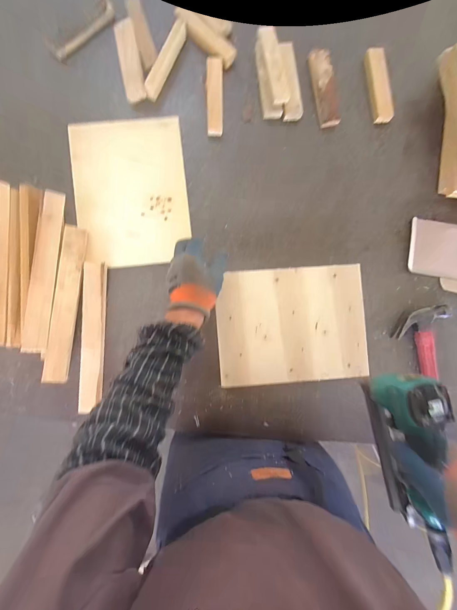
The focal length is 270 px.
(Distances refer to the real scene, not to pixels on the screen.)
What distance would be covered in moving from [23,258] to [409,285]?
78.8 cm

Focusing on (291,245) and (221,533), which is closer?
(221,533)

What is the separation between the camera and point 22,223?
0.52 metres

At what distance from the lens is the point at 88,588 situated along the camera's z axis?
203 millimetres

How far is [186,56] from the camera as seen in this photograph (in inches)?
23.15

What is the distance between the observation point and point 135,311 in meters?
0.56

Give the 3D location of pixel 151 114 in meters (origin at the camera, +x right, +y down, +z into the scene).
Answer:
(-0.164, -0.407, 0.580)

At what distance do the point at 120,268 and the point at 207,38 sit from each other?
0.52 meters

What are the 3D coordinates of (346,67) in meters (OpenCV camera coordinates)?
(0.264, -0.531, 0.607)

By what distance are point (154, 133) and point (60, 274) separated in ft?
1.16

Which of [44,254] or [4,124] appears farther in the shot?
[4,124]

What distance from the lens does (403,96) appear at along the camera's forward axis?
618 mm

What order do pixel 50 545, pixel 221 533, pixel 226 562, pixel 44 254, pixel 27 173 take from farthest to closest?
pixel 27 173 > pixel 44 254 > pixel 221 533 > pixel 226 562 > pixel 50 545

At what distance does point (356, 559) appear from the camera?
0.27 meters

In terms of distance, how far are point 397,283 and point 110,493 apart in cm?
62.8

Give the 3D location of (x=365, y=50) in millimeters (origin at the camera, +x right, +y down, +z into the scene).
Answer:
(308, -574, 611)

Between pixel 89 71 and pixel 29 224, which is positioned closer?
pixel 29 224

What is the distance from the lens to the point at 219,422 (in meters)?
0.57

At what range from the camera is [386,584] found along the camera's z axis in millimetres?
253

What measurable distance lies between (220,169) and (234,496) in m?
0.60

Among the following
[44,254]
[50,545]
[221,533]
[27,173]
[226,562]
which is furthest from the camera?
[27,173]

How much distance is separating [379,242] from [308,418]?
0.41m

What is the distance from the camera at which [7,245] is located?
1.676 ft
